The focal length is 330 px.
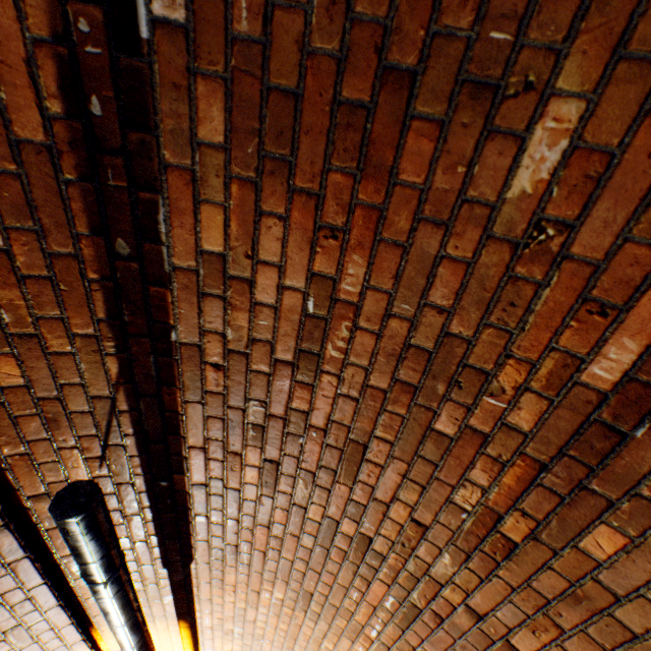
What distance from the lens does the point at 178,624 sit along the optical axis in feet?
9.30

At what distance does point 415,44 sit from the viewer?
0.74m

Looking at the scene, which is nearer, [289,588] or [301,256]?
[301,256]

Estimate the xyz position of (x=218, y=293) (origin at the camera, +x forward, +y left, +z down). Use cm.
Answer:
(115, 38, -11)

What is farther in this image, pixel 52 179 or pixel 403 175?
pixel 52 179

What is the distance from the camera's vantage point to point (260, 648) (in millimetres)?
3076

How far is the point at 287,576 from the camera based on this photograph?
220cm

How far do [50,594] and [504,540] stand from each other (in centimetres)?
246

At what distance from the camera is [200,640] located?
3.10m

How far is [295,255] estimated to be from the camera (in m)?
1.05

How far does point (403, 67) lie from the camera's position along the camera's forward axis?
0.76 metres

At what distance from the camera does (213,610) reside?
107 inches

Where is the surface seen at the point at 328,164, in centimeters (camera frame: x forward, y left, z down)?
(90, -1, -44)

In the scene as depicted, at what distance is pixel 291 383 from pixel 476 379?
688mm

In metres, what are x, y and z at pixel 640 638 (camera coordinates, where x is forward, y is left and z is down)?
(1.04, -1.00, 1.00)

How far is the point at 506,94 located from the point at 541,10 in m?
0.14

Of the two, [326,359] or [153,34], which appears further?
[326,359]

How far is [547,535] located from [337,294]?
112 cm

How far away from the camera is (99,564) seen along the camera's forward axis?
49.3 inches

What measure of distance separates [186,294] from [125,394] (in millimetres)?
583

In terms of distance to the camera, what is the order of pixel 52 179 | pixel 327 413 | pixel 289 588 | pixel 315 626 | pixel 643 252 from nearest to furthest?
pixel 643 252 < pixel 52 179 < pixel 327 413 < pixel 289 588 < pixel 315 626

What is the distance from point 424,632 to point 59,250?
2.47 m

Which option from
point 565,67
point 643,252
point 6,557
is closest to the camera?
point 565,67
